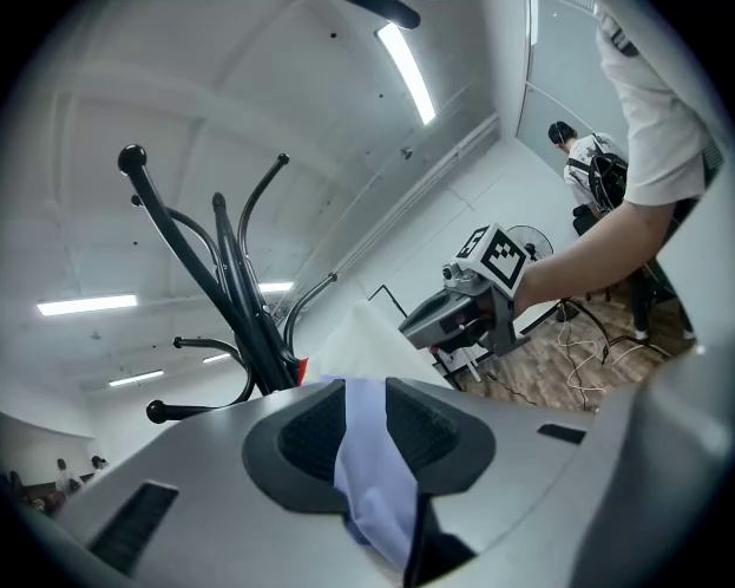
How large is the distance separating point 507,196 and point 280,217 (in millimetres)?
3591

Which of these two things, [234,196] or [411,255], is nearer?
[234,196]

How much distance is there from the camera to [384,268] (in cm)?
330.4

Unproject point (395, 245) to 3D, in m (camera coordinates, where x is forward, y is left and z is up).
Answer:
(3.159, -0.516, 0.894)

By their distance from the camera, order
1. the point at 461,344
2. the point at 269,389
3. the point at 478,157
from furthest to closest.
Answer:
the point at 478,157 > the point at 461,344 > the point at 269,389

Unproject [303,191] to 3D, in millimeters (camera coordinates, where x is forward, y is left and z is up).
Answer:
(2463, 987, 1598)

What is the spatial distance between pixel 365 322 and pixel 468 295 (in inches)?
5.10

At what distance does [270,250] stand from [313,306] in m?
1.786

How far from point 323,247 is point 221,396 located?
4.585m

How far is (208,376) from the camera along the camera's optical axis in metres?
3.441

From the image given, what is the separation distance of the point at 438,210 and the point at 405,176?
85.0 cm

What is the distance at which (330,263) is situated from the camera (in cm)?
380.6

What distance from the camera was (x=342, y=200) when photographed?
305.0 centimetres

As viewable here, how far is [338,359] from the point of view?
6.52 inches

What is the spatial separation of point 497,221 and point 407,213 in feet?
4.904

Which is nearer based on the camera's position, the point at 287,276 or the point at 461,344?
the point at 461,344

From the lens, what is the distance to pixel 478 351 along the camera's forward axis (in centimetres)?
256.6

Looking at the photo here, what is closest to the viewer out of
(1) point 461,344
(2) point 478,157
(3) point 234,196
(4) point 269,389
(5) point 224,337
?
(4) point 269,389

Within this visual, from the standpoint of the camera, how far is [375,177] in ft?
6.891

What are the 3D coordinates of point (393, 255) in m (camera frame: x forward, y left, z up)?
(3.193, -0.474, 0.702)

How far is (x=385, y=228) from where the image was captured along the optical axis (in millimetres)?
2809

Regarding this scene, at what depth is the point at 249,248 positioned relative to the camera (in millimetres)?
2610

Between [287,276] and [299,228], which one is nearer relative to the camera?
[299,228]
